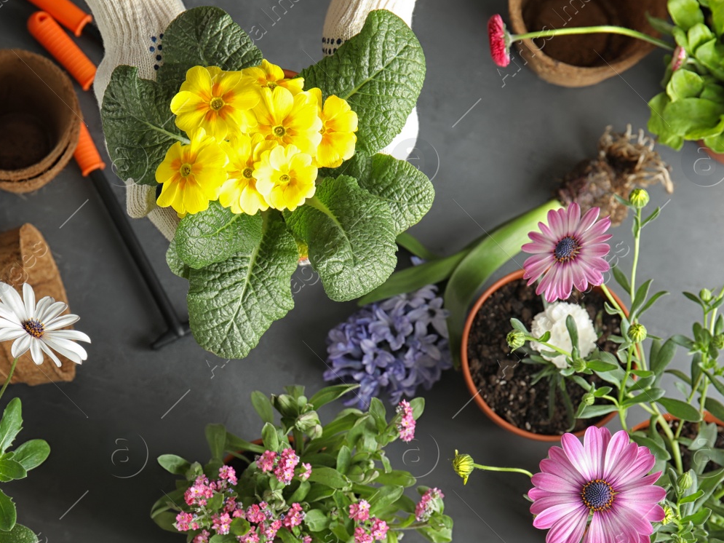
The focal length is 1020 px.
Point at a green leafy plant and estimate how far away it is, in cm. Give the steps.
Pixel: (278, 231)
Edges: (201, 343), (375, 11)
Span in the image = √((375 - 201)² + (343 - 11)²) = 375 px
True span ≈ 18.3 cm
Distance from the camera = focal length × true span / span in the image = 1020 × 18.3 / 375 = 49.8 cm
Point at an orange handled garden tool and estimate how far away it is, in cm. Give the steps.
Pixel: (129, 236)
Edges: (80, 123), (177, 337)
Span in the image = √((177 - 80)² + (337 - 123)²) = 235 px
True span ≈ 15.8 cm
Distance from the camera = focal length × true span / span in the image = 1020 × 15.8 / 235 = 68.6 cm
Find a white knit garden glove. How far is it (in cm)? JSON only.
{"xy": [133, 44], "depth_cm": 57.6}
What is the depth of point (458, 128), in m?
0.718
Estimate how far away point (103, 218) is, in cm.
70.2
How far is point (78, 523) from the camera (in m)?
0.683
